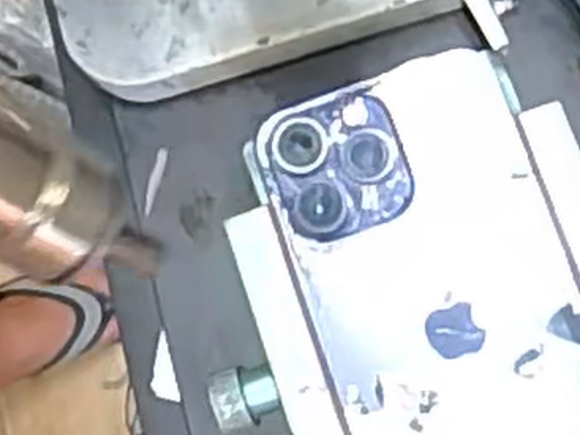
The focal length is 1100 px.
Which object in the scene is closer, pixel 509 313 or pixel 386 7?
pixel 509 313

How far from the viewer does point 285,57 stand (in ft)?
1.315

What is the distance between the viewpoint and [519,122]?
1.057ft

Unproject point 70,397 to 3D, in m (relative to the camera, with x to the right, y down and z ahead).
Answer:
(-0.227, 0.187, 1.196)

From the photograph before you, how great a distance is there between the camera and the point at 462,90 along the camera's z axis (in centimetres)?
32.7

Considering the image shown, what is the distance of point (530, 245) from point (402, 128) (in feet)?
0.170

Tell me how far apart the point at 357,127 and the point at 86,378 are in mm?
911

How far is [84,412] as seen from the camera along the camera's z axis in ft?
3.935

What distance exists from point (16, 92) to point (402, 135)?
77.6 centimetres

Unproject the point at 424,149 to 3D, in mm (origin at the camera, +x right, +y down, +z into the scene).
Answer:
(40, -20, 327)

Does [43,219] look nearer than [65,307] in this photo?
Yes

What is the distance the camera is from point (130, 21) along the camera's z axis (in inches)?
15.46

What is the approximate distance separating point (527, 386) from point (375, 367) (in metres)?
0.044

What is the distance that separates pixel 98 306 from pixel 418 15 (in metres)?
0.800

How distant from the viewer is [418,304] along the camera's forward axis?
32.2cm

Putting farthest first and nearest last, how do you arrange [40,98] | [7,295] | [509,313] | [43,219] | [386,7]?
[7,295]
[40,98]
[386,7]
[509,313]
[43,219]

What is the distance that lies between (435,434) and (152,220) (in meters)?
0.146

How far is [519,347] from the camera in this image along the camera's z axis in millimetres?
314

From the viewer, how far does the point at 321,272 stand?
1.073ft

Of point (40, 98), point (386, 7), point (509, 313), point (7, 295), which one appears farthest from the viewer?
point (7, 295)

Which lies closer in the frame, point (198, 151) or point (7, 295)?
point (198, 151)

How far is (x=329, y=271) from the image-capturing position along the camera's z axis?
0.327m

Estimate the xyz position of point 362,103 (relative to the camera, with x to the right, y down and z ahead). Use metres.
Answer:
(0.022, -0.034, 0.331)
